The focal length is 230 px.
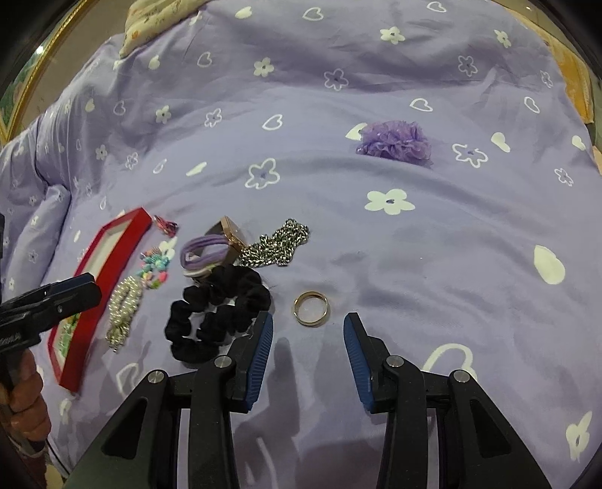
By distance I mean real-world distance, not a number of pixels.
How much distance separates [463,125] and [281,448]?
428 mm

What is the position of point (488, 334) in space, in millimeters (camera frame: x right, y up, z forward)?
(108, -45, 100)

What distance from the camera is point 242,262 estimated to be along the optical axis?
0.188 meters

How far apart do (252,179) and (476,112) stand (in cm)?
37.1

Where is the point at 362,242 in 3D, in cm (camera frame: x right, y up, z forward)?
(4.1, 1.1, 16.6)

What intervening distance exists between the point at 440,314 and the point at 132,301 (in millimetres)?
275

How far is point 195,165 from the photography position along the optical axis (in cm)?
32.2

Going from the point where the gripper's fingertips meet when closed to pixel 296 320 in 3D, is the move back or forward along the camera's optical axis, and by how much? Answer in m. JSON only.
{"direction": "forward", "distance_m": 0.019}

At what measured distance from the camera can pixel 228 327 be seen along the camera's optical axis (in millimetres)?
143

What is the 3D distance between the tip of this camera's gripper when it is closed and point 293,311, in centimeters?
2.3

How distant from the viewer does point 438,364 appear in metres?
0.097

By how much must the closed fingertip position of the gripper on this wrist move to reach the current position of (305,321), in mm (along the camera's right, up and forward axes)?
(-1, -4, 16)

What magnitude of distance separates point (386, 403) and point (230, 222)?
0.185m

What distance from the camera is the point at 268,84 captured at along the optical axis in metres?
0.338

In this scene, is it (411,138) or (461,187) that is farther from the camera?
(411,138)

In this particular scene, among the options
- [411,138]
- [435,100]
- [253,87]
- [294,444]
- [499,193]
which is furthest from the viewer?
[253,87]

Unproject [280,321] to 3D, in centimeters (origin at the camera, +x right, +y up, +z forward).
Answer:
(-1.7, -4.2, 15.0)

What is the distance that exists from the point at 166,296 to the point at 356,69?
42.2cm

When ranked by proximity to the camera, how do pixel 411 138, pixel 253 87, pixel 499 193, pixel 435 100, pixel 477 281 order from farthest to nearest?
1. pixel 253 87
2. pixel 435 100
3. pixel 411 138
4. pixel 499 193
5. pixel 477 281

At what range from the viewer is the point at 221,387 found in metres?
0.065

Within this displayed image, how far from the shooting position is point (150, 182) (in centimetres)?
35.5

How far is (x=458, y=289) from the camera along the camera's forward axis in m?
0.124

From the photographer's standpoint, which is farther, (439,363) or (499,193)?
(499,193)

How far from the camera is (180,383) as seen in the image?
0.069 metres

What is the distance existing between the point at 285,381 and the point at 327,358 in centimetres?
2.9

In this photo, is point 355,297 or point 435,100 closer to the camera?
point 355,297

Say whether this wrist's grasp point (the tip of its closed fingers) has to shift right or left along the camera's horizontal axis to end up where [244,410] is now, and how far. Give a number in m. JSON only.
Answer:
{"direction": "left", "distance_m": 0.022}
